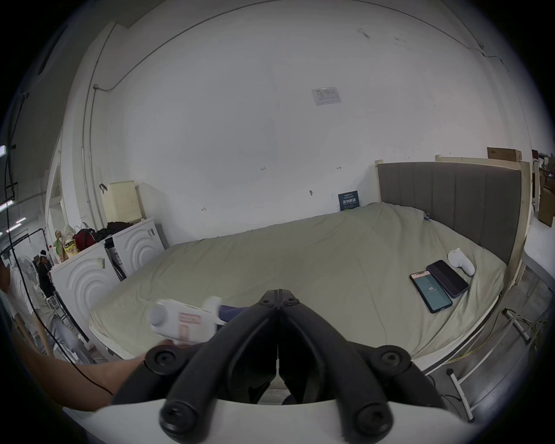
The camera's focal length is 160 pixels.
> Now find how far pixel (371,125) is from pixel (199,137). Answer in meters. Just the number.
1.52
> depth check: pixel (371,125) vs pixel (199,195), which is farther
pixel (199,195)
> What depth does the camera see pixel (190,185) at, in meters? Just the number.
1.39
> What distance is there between pixel (190,92) and pixel (199,195), in meters? Just the number.
1.07
> Of pixel (354,298) and pixel (190,92), which is a longer way from the camera?
pixel (190,92)
> Work out how far pixel (252,227) is from the camera's viewpoint. Answer in meters. Just the number.
1.45
> how about pixel (199,137), is it farther than 0.6 meters from the camera
yes
